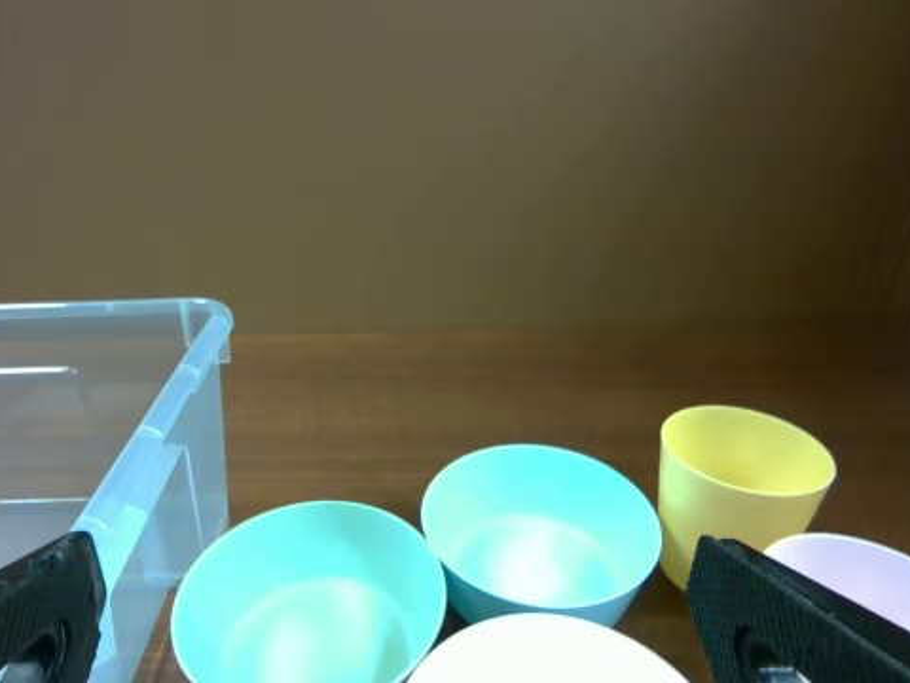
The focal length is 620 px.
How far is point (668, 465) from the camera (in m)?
0.311
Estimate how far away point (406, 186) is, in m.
0.580
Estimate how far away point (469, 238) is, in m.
0.606
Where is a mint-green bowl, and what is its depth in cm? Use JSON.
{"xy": [309, 606], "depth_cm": 31.6}
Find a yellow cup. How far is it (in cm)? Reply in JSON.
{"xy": [747, 467], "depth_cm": 33.8}
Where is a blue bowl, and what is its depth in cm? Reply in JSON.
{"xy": [541, 528], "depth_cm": 36.6}
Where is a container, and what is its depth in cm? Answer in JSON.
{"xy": [19, 418], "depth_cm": 36.4}
